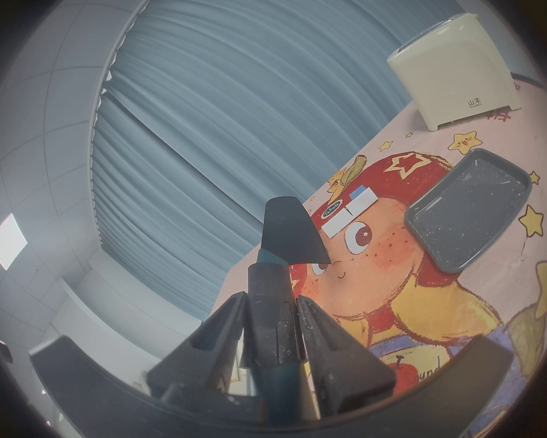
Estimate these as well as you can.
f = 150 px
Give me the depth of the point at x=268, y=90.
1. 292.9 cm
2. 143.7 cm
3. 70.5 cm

3

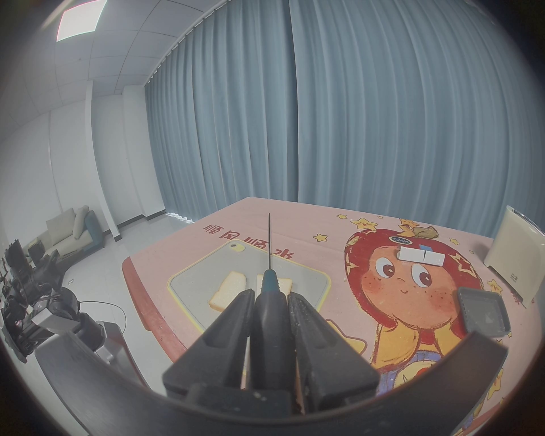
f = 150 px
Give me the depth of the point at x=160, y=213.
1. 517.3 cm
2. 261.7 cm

2

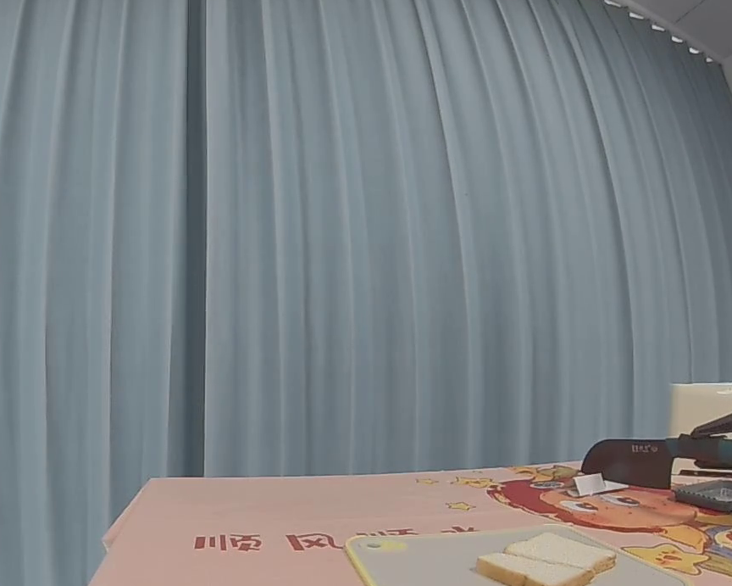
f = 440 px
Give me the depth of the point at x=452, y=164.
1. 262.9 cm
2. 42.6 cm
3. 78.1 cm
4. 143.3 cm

4

